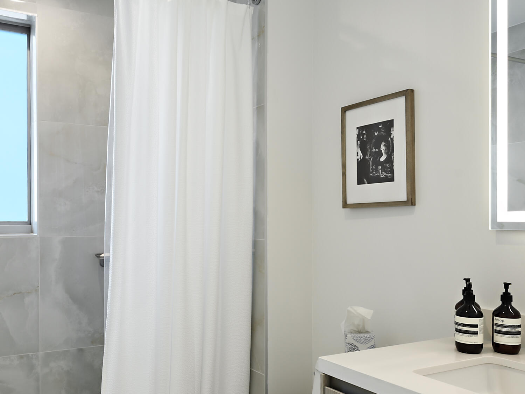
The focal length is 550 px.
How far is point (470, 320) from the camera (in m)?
1.600
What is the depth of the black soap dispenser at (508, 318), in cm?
164.3
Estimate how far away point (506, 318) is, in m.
1.605
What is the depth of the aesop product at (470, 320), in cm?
163.6
